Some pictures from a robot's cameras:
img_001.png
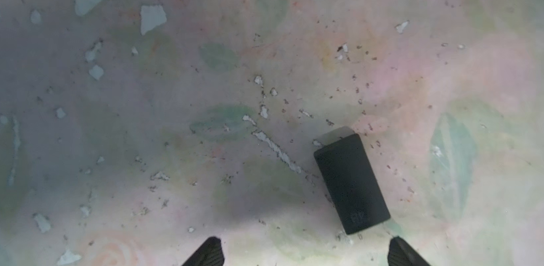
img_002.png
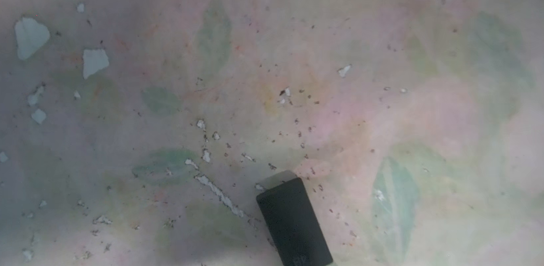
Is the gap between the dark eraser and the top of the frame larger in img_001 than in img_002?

No.

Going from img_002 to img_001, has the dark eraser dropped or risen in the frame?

Risen.

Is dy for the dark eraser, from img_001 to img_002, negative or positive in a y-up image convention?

Negative.

